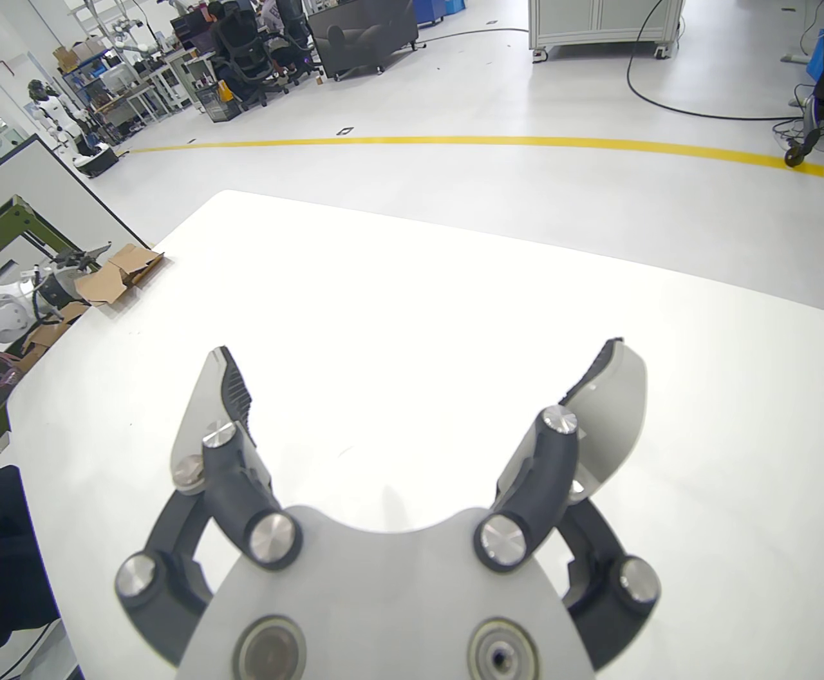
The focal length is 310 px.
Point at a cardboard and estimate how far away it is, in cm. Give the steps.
Pixel: (124, 270)
Opposite edges: (84, 299), (151, 251)
Apparent size = sqrt((151 - 84)^2 + (299 - 251)^2) = 82 px
Real size: about 14.9 cm
Distance = focal length * real size / apparent size = 310 * 14.9 / 82 = 56.3 cm
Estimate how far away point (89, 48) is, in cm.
307.6
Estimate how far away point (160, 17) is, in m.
3.40
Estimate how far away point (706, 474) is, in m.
0.19
